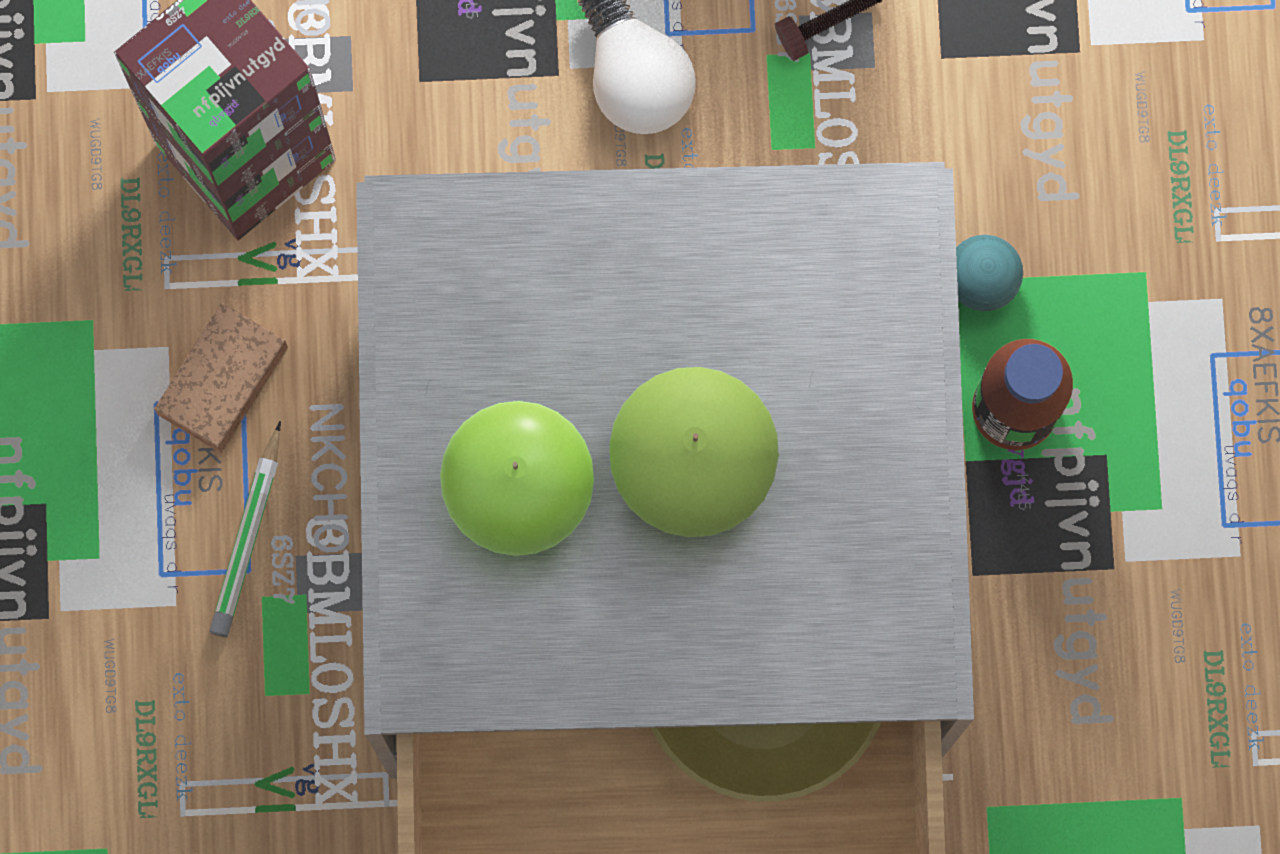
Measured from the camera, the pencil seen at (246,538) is 2.4 meters away.
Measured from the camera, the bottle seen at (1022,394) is 2.3 meters away.
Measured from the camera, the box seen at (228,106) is 2.2 meters away.
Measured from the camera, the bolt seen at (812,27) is 2.5 meters away.
